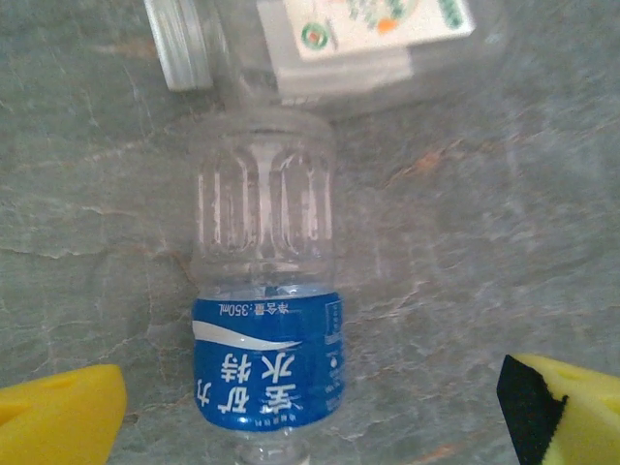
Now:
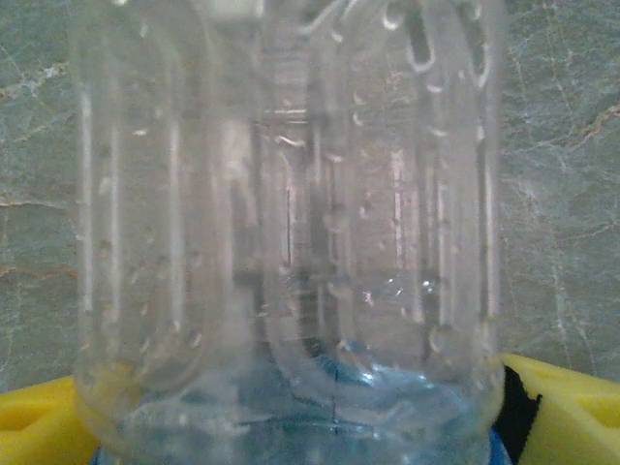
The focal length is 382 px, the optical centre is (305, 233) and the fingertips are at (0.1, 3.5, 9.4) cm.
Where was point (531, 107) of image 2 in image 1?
[363, 172]
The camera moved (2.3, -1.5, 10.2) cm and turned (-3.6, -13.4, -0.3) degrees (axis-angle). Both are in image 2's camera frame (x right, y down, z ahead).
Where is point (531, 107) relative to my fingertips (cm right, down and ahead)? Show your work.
In image 1: (363, 172)
Lens distortion: small
With the camera's turn undone = (363, 172) rotated by (3.6, 13.4, 0.3) degrees = (461, 143)
Disparity in x = 461 - 531 = -70 px
Pixels from centre = 461 - 305 = 156 px
Depth = (focal length * move right - pixels from centre * move ahead) / disparity = (382 * 2.3 - 156 * 10.2) / (-70) = (878.6 - 1591.2) / (-70) = -712.6 / (-70) = 10.2 cm
Right of the camera = (x - centre x) * depth / focal length = (531 - 305) * 10.2 / 382 = 6.0 cm
Down from the camera = (y - centre y) * depth / focal length = (107 - 233) * 10.2 / 382 = -3.4 cm
From the fingertips = (right, down, depth) - fingertips = (6.0, -3.4, 10.2) - (0.1, 3.5, 9.4) = (5.9, -6.9, 0.8) cm
Would the fingertips close on that exact spot? no
